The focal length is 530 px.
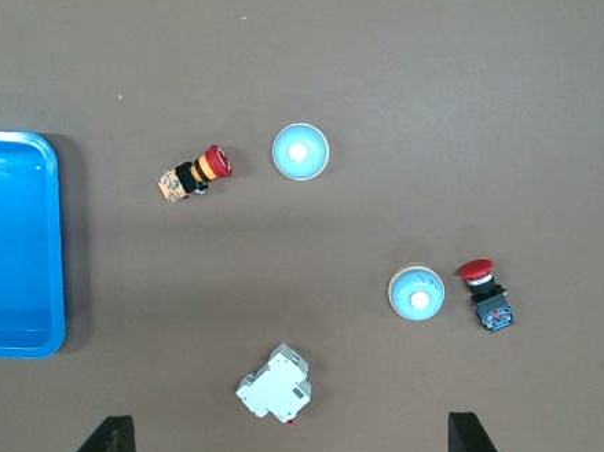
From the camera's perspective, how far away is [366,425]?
25.36 inches

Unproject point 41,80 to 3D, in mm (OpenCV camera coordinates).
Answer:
(-297, -167, 621)

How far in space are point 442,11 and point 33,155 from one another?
492 millimetres

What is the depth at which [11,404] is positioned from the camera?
26.64 inches

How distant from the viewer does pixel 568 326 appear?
609mm

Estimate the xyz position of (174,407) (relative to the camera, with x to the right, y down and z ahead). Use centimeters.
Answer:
(-15.7, 22.4, 66.0)

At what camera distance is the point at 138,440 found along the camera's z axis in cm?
67.0

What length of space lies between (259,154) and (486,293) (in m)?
0.302

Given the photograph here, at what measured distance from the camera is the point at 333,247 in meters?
0.620

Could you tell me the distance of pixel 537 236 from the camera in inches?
23.58

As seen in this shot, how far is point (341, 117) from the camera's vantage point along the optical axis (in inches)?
23.64

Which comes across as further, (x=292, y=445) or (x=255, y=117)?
(x=292, y=445)

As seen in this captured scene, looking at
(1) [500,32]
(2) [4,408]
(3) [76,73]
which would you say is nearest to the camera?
(1) [500,32]

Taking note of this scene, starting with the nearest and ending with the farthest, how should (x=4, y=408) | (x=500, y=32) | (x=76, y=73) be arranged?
(x=500, y=32) → (x=76, y=73) → (x=4, y=408)

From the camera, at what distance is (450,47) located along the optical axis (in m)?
0.581

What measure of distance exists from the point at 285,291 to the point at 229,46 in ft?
0.945

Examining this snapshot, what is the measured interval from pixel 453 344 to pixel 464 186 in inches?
7.39

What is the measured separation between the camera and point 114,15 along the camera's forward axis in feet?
1.987

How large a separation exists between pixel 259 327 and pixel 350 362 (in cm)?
11.6

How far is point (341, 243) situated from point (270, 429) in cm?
24.8

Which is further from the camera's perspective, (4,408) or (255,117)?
(4,408)

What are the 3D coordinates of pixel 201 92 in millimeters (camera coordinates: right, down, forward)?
(-113, -151, 609)
